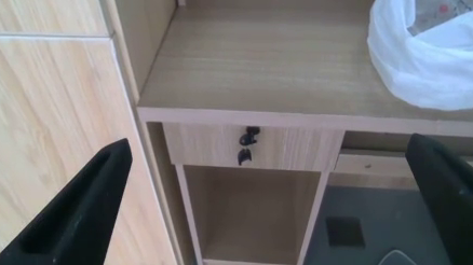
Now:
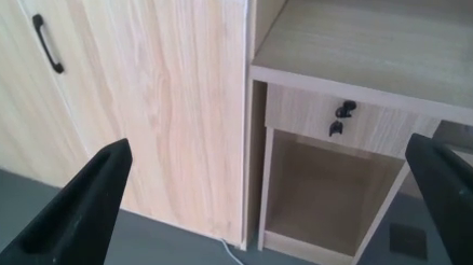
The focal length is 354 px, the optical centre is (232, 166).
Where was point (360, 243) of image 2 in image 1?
[300, 250]
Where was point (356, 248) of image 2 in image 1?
[297, 255]
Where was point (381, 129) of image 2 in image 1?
[290, 147]
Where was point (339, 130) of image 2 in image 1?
[248, 157]
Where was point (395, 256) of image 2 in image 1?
[336, 251]
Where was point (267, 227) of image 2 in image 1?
[204, 256]
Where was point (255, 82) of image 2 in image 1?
[148, 123]
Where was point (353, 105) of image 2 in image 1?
[256, 129]
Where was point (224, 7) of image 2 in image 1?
[87, 50]
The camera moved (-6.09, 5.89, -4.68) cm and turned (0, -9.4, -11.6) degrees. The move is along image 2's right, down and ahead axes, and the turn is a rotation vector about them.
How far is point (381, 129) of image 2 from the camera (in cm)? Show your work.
Match in image 1: (290, 147)
Lens distortion: small
Without the rotation = (290, 147) rotated by (0, 9.4, 11.6) degrees = (354, 165)
Shift in y = 165 − 129 = 36 px
Pixels from centre = 165 − 166 = -1 px
Depth = (focal length × move down − pixels from centre × move ahead) / shift = (354 × 5.89 − (-1) × (-4.68)) / 36 = (2085.06 − 4.68) / 36 = 2080.38 / 36 = 57.8 cm
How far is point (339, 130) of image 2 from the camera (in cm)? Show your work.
Match in image 1: (248, 157)
Lens distortion: small
Without the rotation = (248, 157) rotated by (0, 9.4, 11.6) degrees = (308, 166)
Shift in y = 166 − 130 = 36 px
Pixels from centre = 166 − 166 = 0 px
Depth = (focal length × move down − pixels from centre × move ahead) / shift = (354 × 5.89 − 0 × (-4.68)) / 36 = (2085.06 − 0) / 36 = 2085.06 / 36 = 57.9 cm
